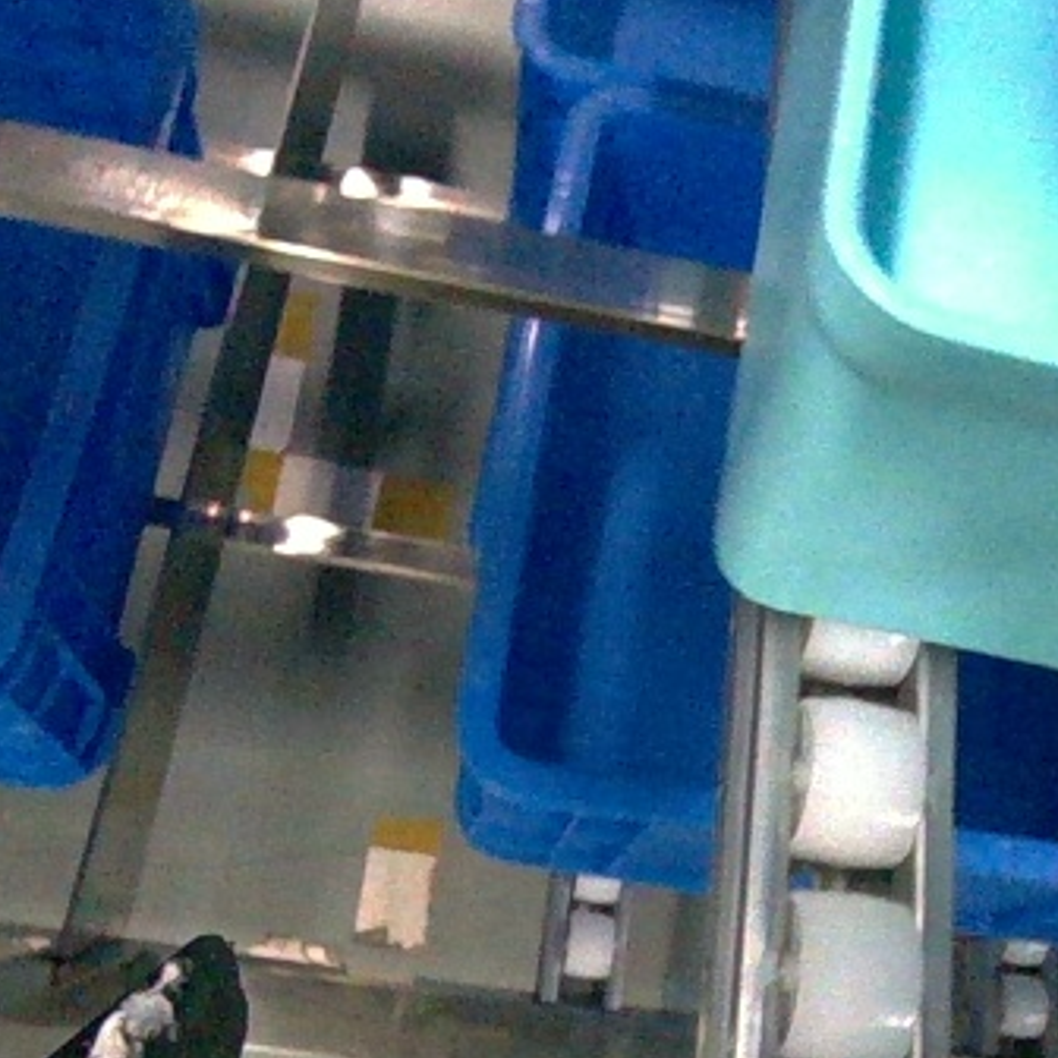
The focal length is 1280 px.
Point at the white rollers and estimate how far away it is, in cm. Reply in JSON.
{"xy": [845, 980], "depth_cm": 22.2}
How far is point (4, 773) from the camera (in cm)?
52.9
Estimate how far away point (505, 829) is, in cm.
53.3
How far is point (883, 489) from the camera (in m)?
0.180
